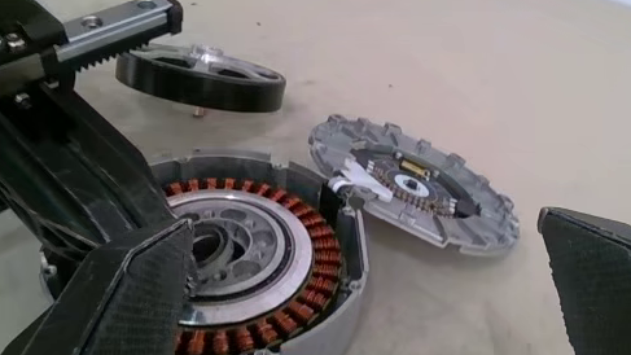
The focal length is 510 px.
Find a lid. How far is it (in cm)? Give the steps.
Location: (415, 185)
Endpoints: (312, 134), (519, 236)
Size in pixels = √((519 − 312)² + (236 − 134)²) = 231 px
True size ≈ 7.5 cm
Distance from the camera = focal length × true size ÷ size in pixels = 510 × 7.5 ÷ 231 = 16.6 cm
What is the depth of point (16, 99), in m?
0.12
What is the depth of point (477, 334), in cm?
14.1
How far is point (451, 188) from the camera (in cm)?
18.6
